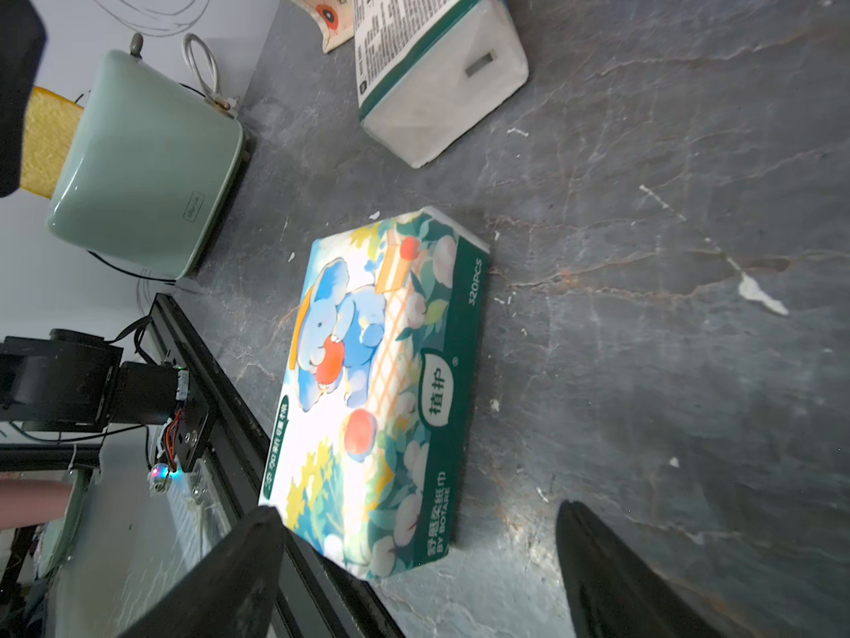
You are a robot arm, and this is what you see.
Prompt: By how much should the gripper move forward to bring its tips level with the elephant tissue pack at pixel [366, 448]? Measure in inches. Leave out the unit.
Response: 1.6

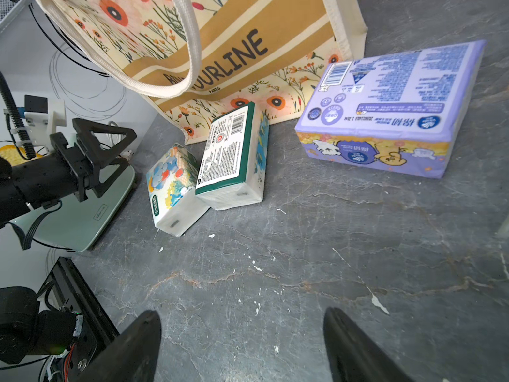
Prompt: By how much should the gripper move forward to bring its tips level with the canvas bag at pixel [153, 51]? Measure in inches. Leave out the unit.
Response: 10.2

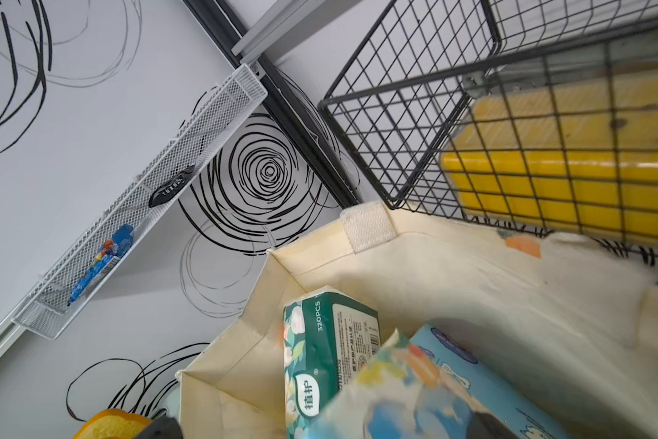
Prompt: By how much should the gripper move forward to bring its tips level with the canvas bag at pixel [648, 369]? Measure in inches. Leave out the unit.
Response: 1.2

